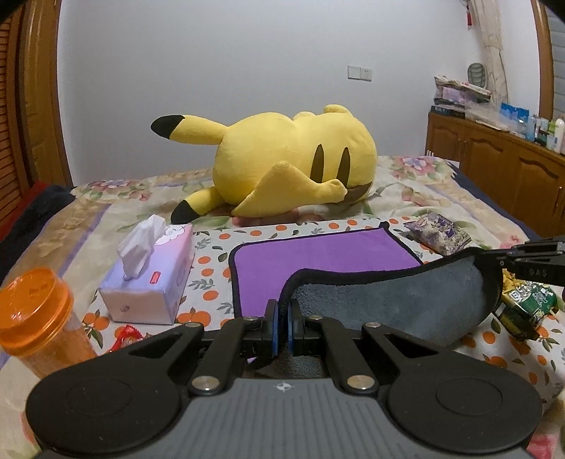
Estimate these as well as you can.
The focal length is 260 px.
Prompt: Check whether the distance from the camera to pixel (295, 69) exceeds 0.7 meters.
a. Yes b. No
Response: a. Yes

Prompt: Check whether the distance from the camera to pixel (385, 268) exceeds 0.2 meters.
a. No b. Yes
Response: b. Yes

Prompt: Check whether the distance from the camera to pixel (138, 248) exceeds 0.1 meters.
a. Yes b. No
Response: a. Yes

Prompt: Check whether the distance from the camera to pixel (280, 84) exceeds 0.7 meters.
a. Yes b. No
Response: a. Yes

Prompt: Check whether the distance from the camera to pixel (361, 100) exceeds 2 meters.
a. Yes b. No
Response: b. No

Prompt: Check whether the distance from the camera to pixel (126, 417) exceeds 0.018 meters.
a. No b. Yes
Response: b. Yes

